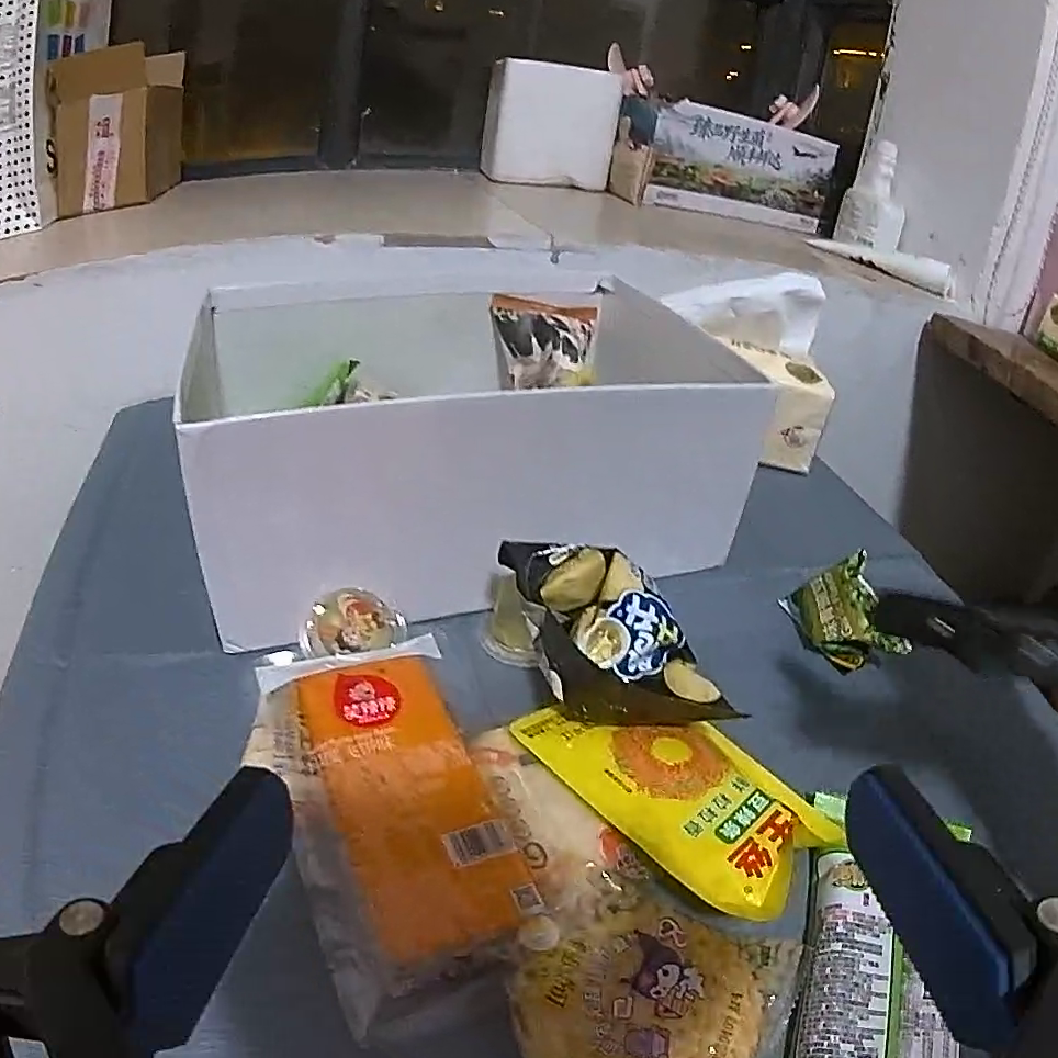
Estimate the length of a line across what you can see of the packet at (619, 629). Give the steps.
True span: about 5.6 cm
Endpoints: (546, 678), (665, 600)
Apparent span = sqrt((665 - 546)^2 + (678 - 600)^2) = 142 px
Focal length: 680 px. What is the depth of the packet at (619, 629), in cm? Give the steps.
Distance from the camera = focal length * true span / apparent span = 680 * 5.6 / 142 = 26.8 cm
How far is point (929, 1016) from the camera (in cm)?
18.1
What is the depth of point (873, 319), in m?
0.662
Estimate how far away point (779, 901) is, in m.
0.211
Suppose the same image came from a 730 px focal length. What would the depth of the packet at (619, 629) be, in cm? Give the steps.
Distance from the camera = focal length * true span / apparent span = 730 * 5.6 / 142 = 28.8 cm
